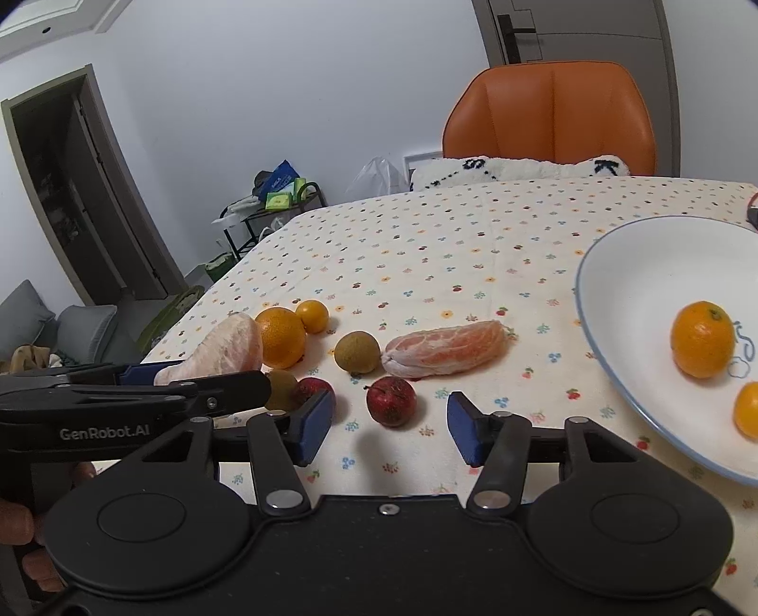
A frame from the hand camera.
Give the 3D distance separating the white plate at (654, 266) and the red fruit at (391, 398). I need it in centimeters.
About 19.0 cm
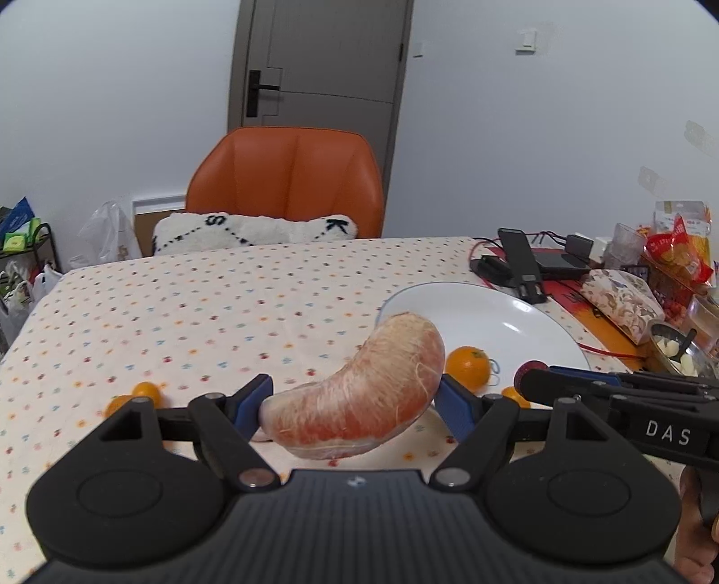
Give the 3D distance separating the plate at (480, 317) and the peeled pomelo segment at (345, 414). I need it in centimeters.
About 26.6 cm
